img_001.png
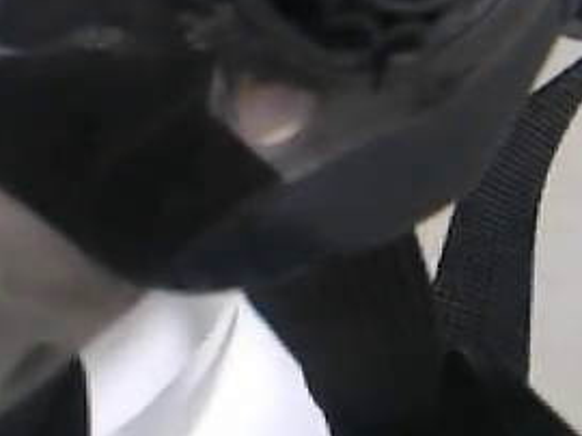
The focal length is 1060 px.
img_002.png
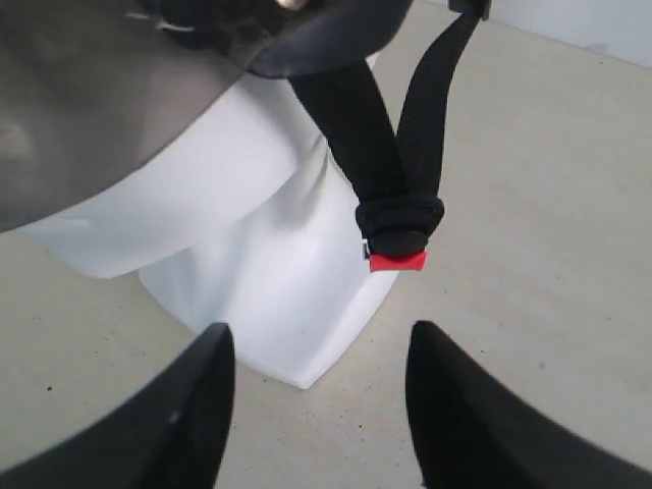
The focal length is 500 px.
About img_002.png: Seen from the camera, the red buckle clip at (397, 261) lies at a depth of 7.8in.
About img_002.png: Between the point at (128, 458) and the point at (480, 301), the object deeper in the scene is the point at (480, 301).
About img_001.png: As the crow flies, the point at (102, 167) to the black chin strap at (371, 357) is 3.0in.
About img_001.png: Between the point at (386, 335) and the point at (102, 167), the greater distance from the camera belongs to the point at (386, 335).
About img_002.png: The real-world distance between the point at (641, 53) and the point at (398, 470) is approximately 18.4in.
